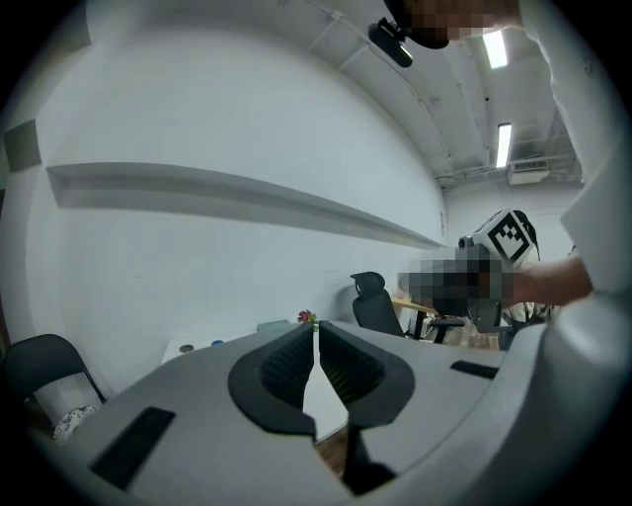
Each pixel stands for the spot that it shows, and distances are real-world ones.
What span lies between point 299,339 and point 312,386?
474 millimetres

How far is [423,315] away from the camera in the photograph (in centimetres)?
134.9

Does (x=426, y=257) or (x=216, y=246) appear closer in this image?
(x=216, y=246)

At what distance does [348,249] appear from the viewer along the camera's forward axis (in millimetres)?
1118

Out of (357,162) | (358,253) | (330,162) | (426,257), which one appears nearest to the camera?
(330,162)

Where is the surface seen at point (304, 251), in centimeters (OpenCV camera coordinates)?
(-6.4, 0.3, 89.4)

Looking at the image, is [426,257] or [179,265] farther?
[426,257]

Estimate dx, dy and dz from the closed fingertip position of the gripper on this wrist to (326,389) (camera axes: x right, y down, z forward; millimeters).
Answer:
(27, 383, 257)

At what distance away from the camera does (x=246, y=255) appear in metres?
0.697

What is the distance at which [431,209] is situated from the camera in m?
2.289

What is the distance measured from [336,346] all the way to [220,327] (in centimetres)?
77.8

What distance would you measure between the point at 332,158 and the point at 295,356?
3.209 ft

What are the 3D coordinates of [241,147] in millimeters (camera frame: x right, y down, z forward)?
(-310, -434, 515)

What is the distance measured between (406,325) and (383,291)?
6.149 ft

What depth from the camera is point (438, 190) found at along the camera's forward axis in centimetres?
306.0

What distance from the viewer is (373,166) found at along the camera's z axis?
110.8 cm

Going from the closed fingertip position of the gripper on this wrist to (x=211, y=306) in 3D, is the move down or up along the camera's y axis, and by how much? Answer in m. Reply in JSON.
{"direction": "down", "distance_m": 0.210}

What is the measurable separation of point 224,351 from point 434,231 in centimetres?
335.8

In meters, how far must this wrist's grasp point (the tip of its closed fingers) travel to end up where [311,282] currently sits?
0.826

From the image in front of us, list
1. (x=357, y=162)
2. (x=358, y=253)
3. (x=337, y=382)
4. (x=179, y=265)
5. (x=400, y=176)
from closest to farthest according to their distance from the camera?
(x=337, y=382) < (x=179, y=265) < (x=357, y=162) < (x=358, y=253) < (x=400, y=176)

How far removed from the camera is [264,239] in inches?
29.46

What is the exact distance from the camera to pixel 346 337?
80mm

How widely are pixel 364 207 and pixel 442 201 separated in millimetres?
4101

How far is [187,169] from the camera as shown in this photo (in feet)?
1.363

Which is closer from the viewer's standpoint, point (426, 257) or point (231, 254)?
point (231, 254)

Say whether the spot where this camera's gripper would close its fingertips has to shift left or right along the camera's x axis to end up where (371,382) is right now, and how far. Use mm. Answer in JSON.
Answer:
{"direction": "right", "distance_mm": 20}

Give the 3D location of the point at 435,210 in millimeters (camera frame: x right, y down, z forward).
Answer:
(2562, -872, 2601)
